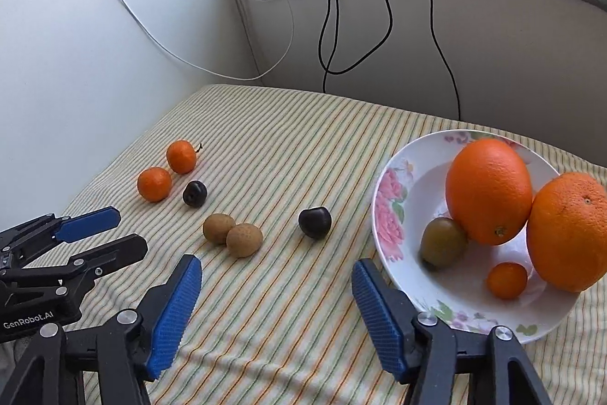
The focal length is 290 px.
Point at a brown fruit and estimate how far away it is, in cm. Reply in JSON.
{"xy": [245, 238], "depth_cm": 20.9}
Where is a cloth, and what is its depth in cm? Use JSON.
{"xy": [276, 398], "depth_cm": 13.5}
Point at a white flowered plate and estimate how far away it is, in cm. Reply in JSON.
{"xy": [409, 198], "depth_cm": 19.3}
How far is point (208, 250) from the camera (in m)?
0.229
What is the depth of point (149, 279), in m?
0.220
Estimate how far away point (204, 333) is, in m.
0.175
